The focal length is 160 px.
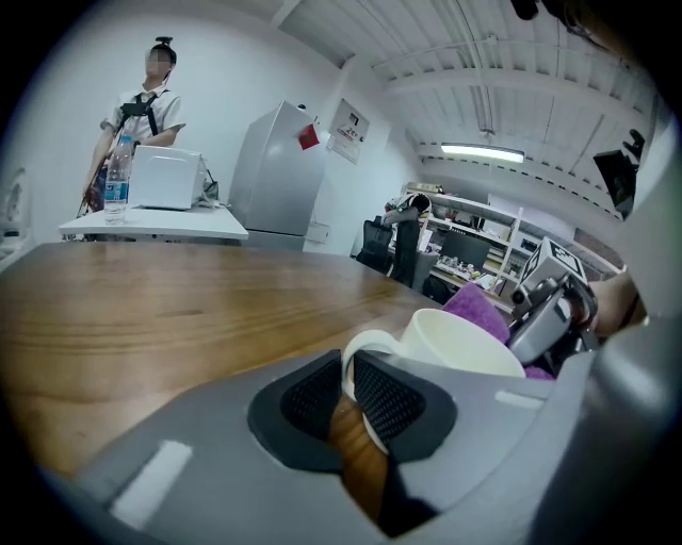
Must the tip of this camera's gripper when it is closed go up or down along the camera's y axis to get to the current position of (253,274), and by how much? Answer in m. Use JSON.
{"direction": "up", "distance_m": 0.050}

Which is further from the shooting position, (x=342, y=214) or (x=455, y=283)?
(x=342, y=214)

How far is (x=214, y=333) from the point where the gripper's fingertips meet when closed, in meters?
0.147

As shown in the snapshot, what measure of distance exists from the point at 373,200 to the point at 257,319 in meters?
2.547

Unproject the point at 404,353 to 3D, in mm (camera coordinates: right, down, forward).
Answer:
(41, 56, 99)

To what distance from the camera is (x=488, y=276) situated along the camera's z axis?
153.5cm

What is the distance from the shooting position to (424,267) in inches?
45.25

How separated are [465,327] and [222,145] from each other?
1839mm

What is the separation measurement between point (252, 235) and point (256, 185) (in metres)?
0.325

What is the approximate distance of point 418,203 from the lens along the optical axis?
3.858 ft

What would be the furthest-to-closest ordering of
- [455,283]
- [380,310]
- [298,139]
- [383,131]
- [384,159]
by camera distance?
[384,159] → [383,131] → [455,283] → [298,139] → [380,310]

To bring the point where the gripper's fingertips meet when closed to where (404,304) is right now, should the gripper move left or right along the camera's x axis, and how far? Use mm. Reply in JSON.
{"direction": "right", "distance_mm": 139}

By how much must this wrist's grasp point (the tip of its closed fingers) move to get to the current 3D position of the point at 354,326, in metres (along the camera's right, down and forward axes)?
(0.007, 0.029, 0.127)

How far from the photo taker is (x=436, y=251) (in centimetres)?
236.4

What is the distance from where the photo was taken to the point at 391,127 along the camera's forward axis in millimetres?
1967

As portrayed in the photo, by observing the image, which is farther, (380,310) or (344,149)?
(344,149)

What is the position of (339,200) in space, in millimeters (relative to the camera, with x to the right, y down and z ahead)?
(-64, -894, 1903)

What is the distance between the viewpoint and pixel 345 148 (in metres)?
1.629

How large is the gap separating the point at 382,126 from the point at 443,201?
5.769 ft

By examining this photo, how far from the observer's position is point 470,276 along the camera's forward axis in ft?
5.737

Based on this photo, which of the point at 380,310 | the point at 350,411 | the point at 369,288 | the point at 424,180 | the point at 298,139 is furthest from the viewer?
the point at 424,180

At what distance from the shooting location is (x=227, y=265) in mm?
282

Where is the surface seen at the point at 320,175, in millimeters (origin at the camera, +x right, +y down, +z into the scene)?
(-197, -793, 1186)

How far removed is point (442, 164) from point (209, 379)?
14.729 feet

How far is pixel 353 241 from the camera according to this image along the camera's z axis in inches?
93.94

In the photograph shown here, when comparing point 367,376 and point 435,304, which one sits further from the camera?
point 435,304

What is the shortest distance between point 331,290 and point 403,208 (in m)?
1.078
